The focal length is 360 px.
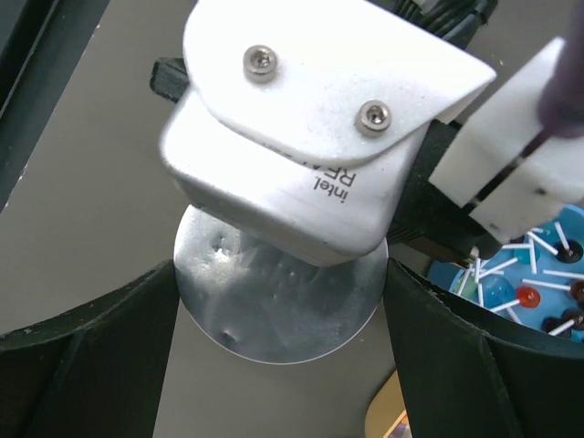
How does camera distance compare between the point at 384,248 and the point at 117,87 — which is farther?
the point at 117,87

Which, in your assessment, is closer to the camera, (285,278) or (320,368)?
(285,278)

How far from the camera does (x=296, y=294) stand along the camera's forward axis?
0.465ft

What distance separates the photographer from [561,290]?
23.1cm

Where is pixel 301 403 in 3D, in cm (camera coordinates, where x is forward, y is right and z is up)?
(25.3, 0.7, -13.0)

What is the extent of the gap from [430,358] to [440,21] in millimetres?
101

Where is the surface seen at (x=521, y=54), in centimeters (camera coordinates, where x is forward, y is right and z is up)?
(22.0, 14.3, 10.4)

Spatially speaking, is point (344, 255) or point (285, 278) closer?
point (344, 255)

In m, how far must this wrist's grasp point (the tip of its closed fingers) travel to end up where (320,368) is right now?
0.132

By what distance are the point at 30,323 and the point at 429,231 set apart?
0.286m

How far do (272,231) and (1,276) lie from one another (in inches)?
10.48

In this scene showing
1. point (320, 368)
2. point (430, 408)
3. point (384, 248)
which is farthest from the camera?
point (320, 368)

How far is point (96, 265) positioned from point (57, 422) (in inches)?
7.61

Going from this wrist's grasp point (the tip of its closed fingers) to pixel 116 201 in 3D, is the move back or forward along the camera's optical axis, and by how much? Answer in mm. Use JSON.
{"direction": "forward", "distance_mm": 86}

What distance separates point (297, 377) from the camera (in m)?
0.251

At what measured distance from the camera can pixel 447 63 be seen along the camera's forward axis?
0.061 metres

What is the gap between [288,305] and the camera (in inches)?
5.59

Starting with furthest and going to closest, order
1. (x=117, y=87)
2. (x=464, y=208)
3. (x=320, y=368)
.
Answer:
(x=320, y=368) → (x=117, y=87) → (x=464, y=208)

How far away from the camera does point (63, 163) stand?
231 mm

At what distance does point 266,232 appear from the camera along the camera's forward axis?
0.068 metres

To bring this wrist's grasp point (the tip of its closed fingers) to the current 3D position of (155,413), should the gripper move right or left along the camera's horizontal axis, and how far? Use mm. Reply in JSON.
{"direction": "left", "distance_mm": 42}

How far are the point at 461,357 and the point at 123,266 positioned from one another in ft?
0.722

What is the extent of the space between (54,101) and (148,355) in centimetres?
21.0

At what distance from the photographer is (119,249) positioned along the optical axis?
0.239 metres

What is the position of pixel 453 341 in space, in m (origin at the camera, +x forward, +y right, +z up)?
(0.088, 0.040, -0.030)

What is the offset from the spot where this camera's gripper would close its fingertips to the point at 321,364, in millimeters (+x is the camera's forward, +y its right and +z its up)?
(100, 24, -79)

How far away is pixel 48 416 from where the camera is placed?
65mm
